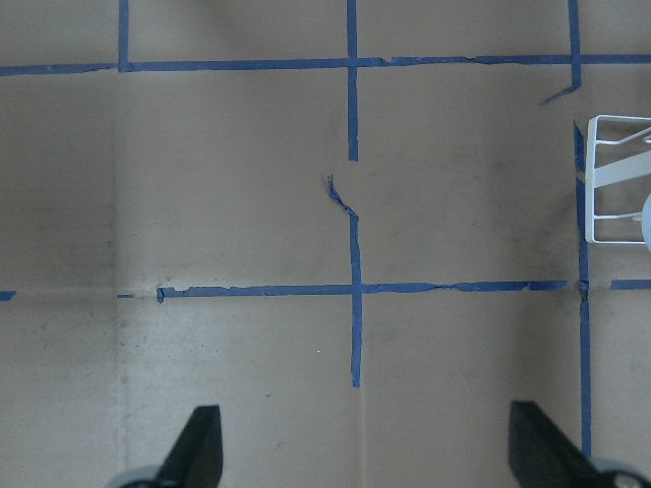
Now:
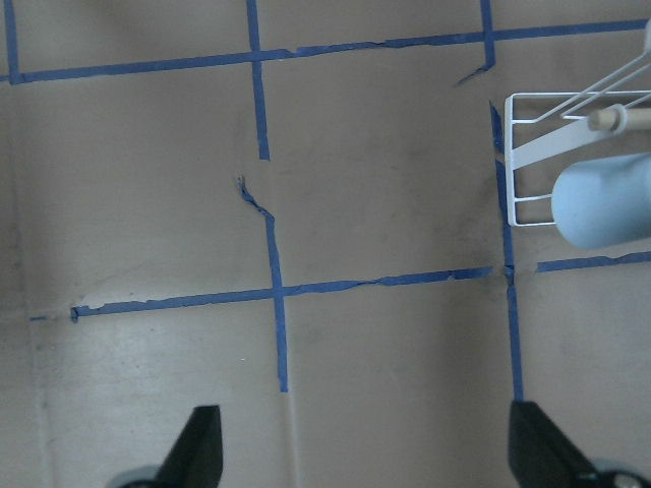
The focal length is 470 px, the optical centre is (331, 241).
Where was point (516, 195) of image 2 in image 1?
[595, 213]
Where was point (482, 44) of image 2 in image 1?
[569, 66]
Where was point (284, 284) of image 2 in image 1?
[363, 281]
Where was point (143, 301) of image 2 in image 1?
[227, 287]
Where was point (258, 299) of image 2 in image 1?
[338, 294]
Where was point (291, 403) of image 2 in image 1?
[362, 398]
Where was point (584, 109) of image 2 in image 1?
out of view
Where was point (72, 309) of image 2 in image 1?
[159, 290]
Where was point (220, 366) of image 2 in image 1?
[295, 356]
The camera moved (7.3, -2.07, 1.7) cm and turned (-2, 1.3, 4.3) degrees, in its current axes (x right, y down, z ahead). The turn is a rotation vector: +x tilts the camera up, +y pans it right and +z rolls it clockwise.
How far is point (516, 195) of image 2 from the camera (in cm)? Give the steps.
In image 1: (595, 213)
Lens distortion: small
With the camera's turn undone = (595, 213) rotated by (2, -1.3, -4.3) degrees = (579, 178)
Shift in x = 579 − 516 = 63 px
Pixels from centre = 579 − 331 = 248 px
Depth = (focal length × move right − pixels from centre × move ahead) / shift = (470 × 7.3 − 248 × 1.7) / 63 = (3431 − 421.6) / 63 = 3009.4 / 63 = 47.8 cm
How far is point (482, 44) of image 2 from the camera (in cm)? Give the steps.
In image 1: (569, 66)
Lens distortion: small
With the camera's turn undone = (569, 66) rotated by (2, -1.3, -4.3) degrees = (545, 32)
Shift in x = 545 − 482 = 63 px
Pixels from centre = 545 − 331 = 214 px
Depth = (focal length × move right − pixels from centre × move ahead) / shift = (470 × 7.3 − 214 × 1.7) / 63 = (3431 − 363.8) / 63 = 3067.2 / 63 = 48.7 cm
